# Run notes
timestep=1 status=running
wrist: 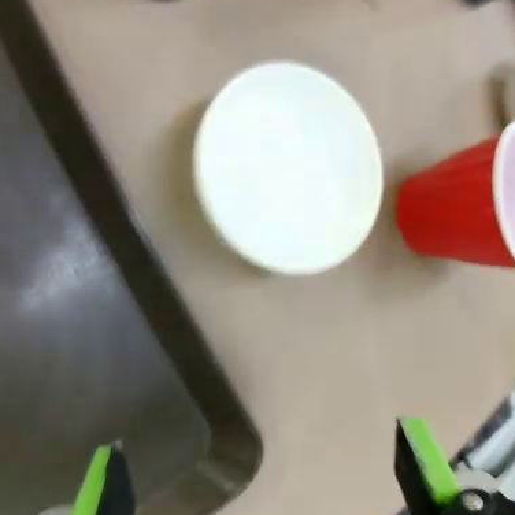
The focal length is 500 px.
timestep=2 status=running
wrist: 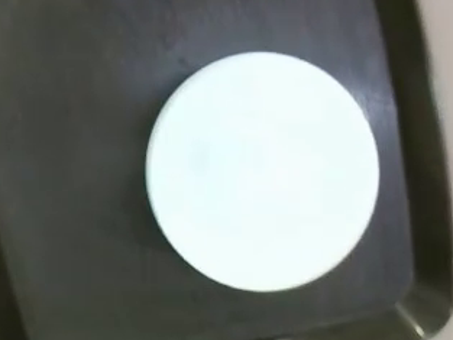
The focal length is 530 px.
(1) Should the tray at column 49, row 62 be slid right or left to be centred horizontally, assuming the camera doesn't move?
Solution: right
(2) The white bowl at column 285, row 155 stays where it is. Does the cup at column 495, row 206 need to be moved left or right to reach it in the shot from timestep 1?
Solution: left
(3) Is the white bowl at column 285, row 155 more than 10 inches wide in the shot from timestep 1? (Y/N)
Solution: N
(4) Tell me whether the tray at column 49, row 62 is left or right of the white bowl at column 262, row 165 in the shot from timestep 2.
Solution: left
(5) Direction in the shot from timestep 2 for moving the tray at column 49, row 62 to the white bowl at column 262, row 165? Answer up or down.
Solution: down
